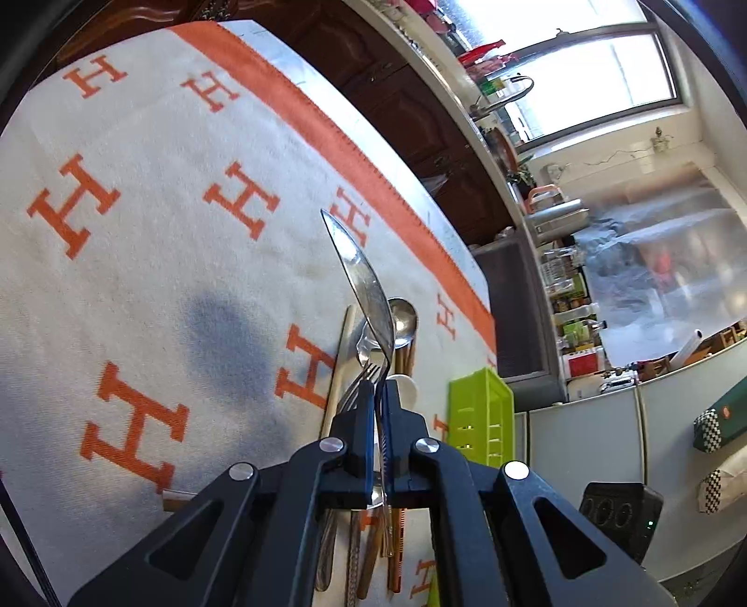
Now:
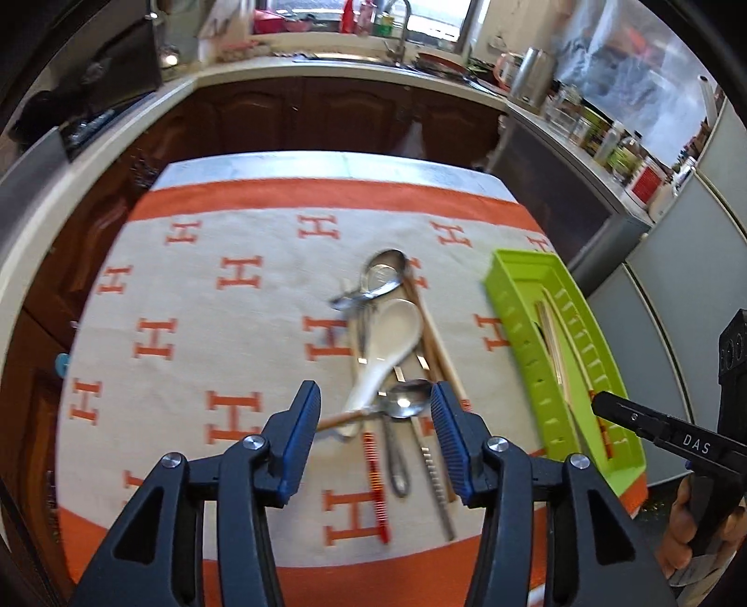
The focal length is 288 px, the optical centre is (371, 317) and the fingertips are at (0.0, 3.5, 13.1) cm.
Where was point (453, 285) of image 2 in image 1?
[430, 372]
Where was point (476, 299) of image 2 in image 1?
[441, 398]
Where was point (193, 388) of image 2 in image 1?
[84, 340]
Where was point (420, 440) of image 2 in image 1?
[354, 538]
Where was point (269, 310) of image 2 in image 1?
[254, 283]
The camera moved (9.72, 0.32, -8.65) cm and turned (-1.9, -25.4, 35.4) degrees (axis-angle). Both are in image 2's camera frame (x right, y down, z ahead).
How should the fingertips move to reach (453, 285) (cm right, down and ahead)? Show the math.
Match in image 1: (430, 372)
Lens distortion: small
With the camera's turn undone = (430, 372) rotated by (1.9, 25.4, -35.4) degrees = (604, 275)
Disparity in x = 604 - 453 = 151 px
Pixels from centre = 604 - 371 = 233 px
Depth = (focal length * move right - pixels from centre * move ahead) / disparity = (288 * 9.72 - 233 * (-8.65)) / 151 = (2799.36 - (-2015.45)) / 151 = 4814.81 / 151 = 31.9 cm
Right of the camera ~ 9.3 cm
Down from the camera ~ -3.6 cm
Offset = (right, down, depth) - fingertips = (9.3, -3.6, 31.9) - (0.0, 3.5, 13.1) = (9.3, -7.1, 18.8) cm
Between the fingers? no
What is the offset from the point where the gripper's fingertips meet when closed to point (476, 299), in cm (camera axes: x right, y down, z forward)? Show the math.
Match in image 1: (441, 398)
Lens distortion: small
With the camera's turn undone = (441, 398) rotated by (1.9, 25.4, -35.4) degrees = (640, 293)
Disparity in x = 640 - 476 = 164 px
Pixels from centre = 640 - 371 = 269 px
Depth = (focal length * move right - pixels from centre * move ahead) / disparity = (288 * 9.72 - 269 * (-8.65)) / 164 = (2799.36 - (-2326.85)) / 164 = 5126.21 / 164 = 31.3 cm
Right of the camera ~ 11.9 cm
Down from the camera ~ -2.1 cm
Offset = (right, down, depth) - fingertips = (11.9, -2.1, 31.3) - (0.0, 3.5, 13.1) = (11.9, -5.6, 18.2) cm
Between the fingers? no
